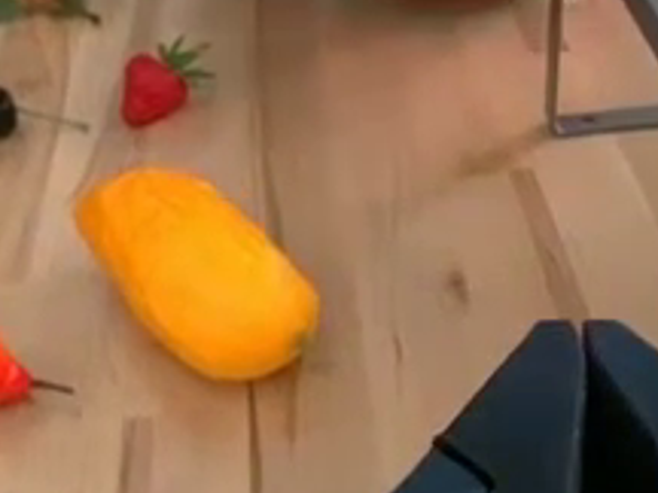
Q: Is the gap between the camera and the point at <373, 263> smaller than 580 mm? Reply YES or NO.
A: YES
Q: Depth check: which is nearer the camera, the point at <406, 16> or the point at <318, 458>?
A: point at <318, 458>
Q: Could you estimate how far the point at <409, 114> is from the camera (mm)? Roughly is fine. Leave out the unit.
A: 492
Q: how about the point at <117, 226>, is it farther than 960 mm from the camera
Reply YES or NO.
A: NO
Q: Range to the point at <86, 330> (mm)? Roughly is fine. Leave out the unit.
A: 404
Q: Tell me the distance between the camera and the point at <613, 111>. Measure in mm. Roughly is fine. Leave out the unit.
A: 476
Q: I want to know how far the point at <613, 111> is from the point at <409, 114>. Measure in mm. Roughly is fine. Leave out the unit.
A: 101
